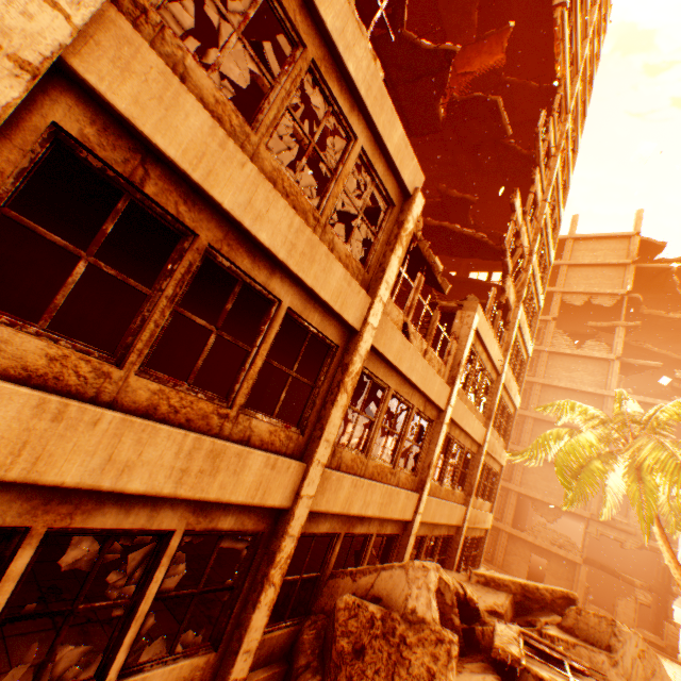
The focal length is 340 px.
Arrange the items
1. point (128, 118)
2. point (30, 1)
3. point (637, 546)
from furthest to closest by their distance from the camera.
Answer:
point (637, 546) > point (128, 118) > point (30, 1)

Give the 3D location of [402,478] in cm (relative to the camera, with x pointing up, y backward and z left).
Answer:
(-339, -838, -153)

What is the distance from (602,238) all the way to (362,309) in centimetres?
3743

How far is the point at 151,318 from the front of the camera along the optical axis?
3393 millimetres

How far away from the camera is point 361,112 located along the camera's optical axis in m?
5.42

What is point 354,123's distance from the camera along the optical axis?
534 cm

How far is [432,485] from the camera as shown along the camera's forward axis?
10039mm

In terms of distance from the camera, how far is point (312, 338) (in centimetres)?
870

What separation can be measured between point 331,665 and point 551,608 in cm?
802

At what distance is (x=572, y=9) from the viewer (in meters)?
16.4

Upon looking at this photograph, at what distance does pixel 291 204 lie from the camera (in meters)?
4.57

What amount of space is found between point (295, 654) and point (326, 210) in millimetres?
7084

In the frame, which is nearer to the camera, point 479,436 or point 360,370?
point 360,370

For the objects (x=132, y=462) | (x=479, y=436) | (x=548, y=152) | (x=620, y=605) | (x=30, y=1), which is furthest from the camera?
(x=620, y=605)

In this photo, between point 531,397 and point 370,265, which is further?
point 531,397

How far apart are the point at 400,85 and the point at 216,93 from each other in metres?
13.8

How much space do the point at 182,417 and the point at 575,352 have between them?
33.6m

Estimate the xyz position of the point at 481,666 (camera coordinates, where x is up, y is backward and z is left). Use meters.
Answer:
(-5.83, -6.08, -2.52)

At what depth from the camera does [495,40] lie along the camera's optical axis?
54.3ft

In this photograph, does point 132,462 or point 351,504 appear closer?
point 132,462

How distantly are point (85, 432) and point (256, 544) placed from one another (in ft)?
10.2

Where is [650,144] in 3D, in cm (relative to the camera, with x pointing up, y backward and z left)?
(536, -929, -846)

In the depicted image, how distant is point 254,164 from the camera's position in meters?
4.06
